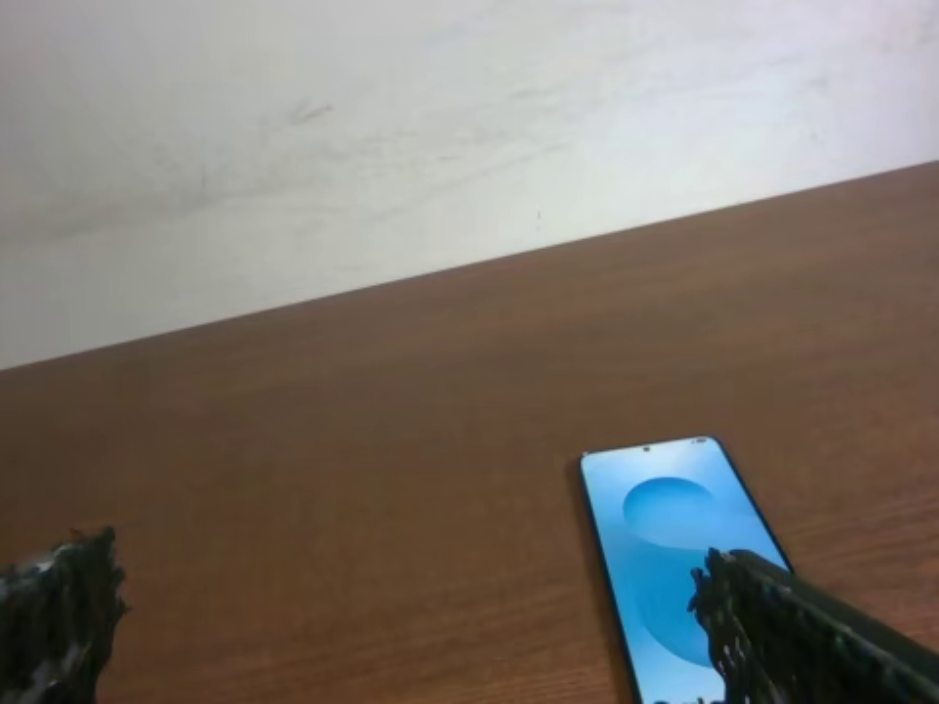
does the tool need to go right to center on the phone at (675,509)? yes
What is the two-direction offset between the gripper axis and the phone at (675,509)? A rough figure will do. 12 cm right, then 13 cm down.
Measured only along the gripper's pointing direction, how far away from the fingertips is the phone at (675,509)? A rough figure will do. 17 cm forward.
